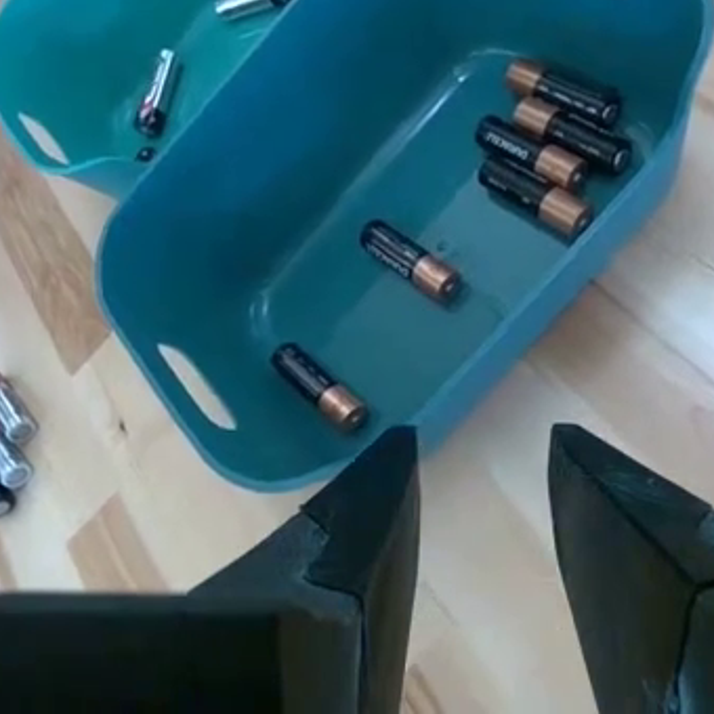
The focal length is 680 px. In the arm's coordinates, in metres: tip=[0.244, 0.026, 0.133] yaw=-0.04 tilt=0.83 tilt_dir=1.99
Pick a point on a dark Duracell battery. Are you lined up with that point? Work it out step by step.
Dark Duracell battery: pixel (318, 387)
Spot straight below the gripper: (629, 533)
Gap right in the image: about -0.113 m
Gap up in the image: about 0.061 m
Image right, in the arm's axes = (cos(yaw), sin(yaw)) = (cos(-0.04), sin(-0.04)) = (0.999, -0.040)
Image up, in the arm's axes = (-sin(yaw), cos(yaw)) = (0.040, 0.999)
Move = gap right * image right + gap up * image up = -0.113 * (0.999, -0.040) + 0.061 * (0.040, 0.999) = (-0.110, 0.065) m
Target = tip + move = (0.244, 0.026) + (-0.110, 0.065) = (0.134, 0.091) m
Length of the move = sqrt((-0.110)^2 + 0.065^2) = 0.128 m
Lined up (within 0.02 m)? 0.128 >= 0.02, so no
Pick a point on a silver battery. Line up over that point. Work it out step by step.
Silver battery: pixel (11, 465)
Spot straight below the gripper: (629, 533)
Gap right in the image: about -0.294 m
Gap up in the image: about 0.043 m
Image right, in the arm's axes = (cos(yaw), sin(yaw)) = (cos(-0.04), sin(-0.04)) = (0.999, -0.040)
Image up, in the arm's axes = (-sin(yaw), cos(yaw)) = (0.040, 0.999)
Move = gap right * image right + gap up * image up = -0.294 * (0.999, -0.040) + 0.043 * (0.040, 0.999) = (-0.292, 0.055) m
Target = tip + move = (0.244, 0.026) + (-0.292, 0.055) = (-0.048, 0.081) m
Length of the move = sqrt((-0.292)^2 + 0.055^2) = 0.297 m
Lined up before the move (within 0.02 m)? 0.297 >= 0.02, so no
